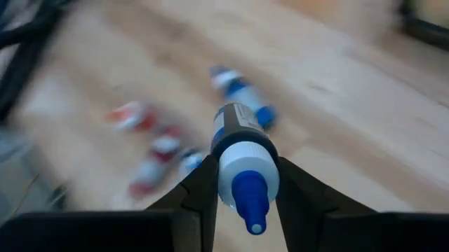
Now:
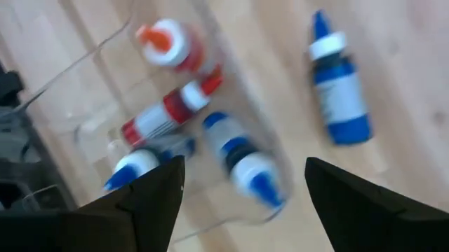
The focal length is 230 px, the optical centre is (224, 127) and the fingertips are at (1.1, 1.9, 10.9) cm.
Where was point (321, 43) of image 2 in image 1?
[219, 76]
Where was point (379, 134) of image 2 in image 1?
[286, 114]
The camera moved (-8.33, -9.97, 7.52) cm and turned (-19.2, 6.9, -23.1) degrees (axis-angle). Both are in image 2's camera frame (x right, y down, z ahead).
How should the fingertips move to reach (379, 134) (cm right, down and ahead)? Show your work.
Match in image 1: (286, 114)
Lens distortion: small
Corrected for the turn = (286, 114) rotated by (19.2, -6.9, 23.1) degrees = (276, 57)
Parallax in x = 276 - 379 = -103 px
Pixels from centre = 276 - 224 = 52 px
Depth = (focal length * move right - pixels from centre * move ahead) / parallax = (230 * (-8.33) - 52 * 7.52) / (-103) = (-1915.9 - 391.04) / (-103) = -2306.94 / (-103) = 22.4 cm
Right of the camera ≈ 15.3 cm
Down from the camera ≈ 0.7 cm
Offset = (right, down, depth) - fingertips = (15.3, 0.7, 22.4) - (1.1, 1.9, 10.9) = (14.2, -1.2, 11.5) cm
Would closing now pinch that exact spot? no
